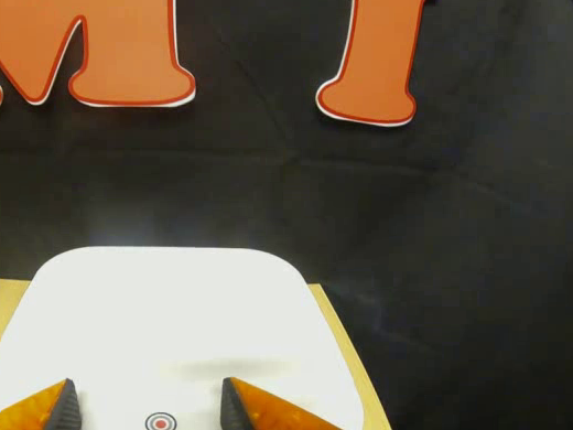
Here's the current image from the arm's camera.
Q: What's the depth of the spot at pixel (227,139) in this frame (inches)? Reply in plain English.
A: The spot at pixel (227,139) sits 16.0 in from the camera.
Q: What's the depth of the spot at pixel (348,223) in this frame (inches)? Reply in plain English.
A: The spot at pixel (348,223) sits 21.4 in from the camera.
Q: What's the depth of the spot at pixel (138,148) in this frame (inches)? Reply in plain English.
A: The spot at pixel (138,148) sits 15.0 in from the camera.
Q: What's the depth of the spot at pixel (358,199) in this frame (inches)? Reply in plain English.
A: The spot at pixel (358,199) sits 20.4 in from the camera.
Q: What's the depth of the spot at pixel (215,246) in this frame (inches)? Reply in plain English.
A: The spot at pixel (215,246) sits 20.0 in from the camera.
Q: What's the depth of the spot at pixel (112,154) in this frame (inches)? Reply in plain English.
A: The spot at pixel (112,154) sits 14.8 in from the camera.
